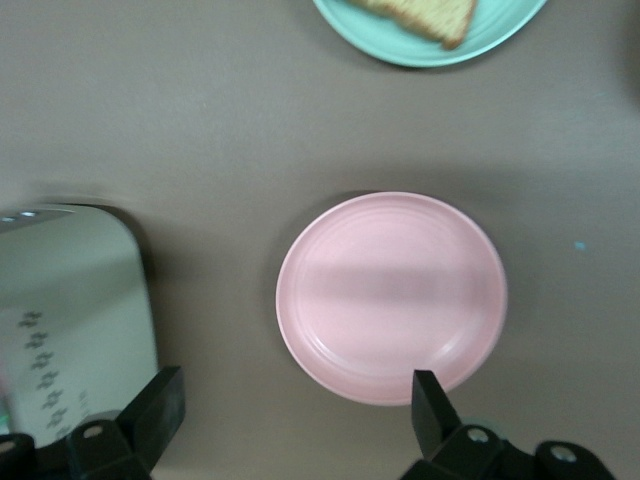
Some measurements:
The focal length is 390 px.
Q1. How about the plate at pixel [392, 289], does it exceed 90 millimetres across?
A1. yep

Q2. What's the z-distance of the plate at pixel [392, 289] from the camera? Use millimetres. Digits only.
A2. 357

